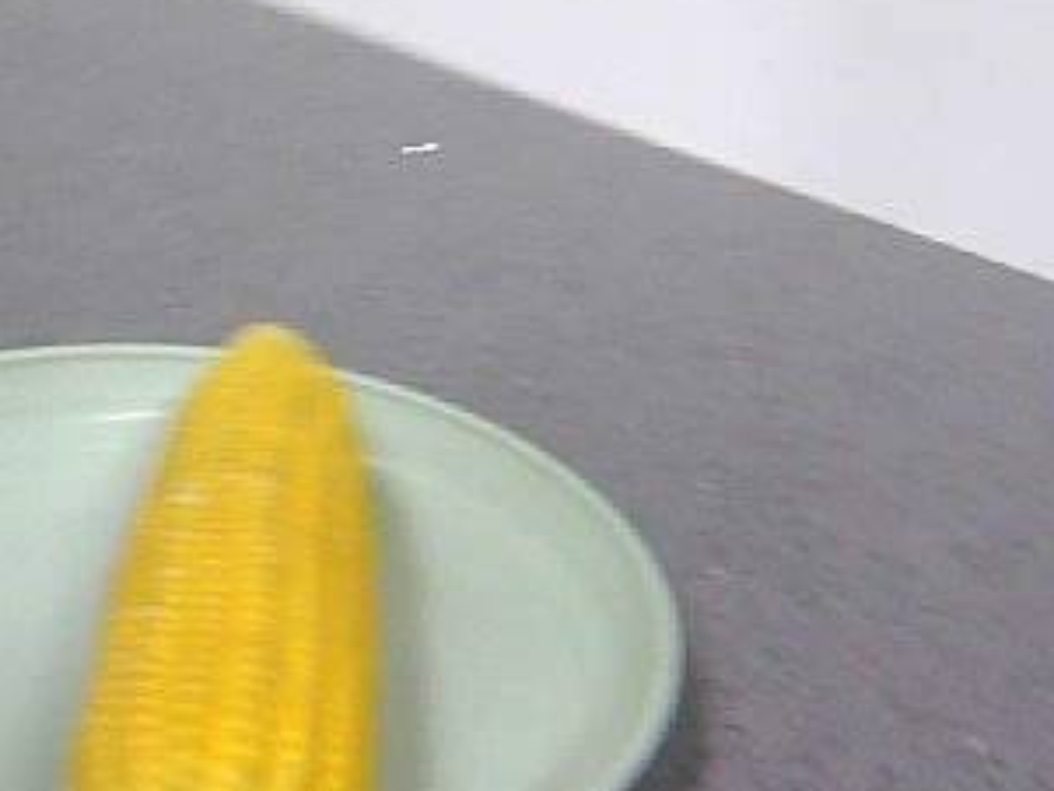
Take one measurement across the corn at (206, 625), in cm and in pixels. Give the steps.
Real size ≈ 4.7 cm
Endpoints: (107, 623), (377, 631)
Apparent size = √((377 - 107)² + (631 - 623)²) = 270 px
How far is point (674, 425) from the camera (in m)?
0.45
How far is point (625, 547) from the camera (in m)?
0.36
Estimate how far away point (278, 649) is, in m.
0.30
